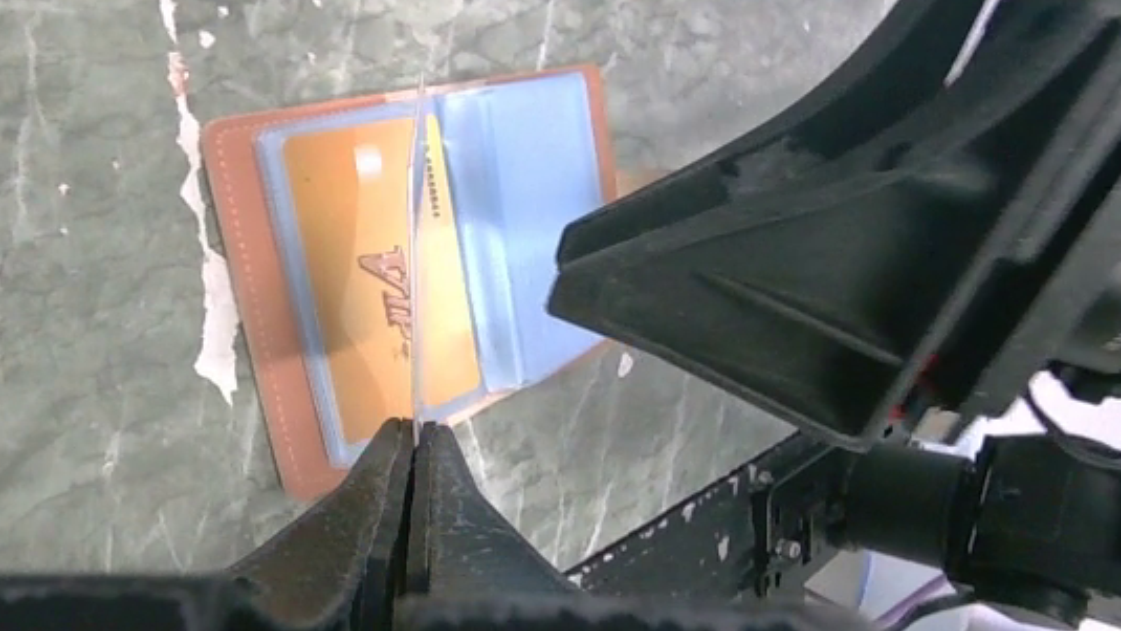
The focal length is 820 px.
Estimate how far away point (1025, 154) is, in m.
0.156
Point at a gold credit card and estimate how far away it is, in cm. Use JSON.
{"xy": [346, 175], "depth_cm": 22.3}
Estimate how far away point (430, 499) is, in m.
0.103
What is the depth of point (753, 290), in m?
0.187
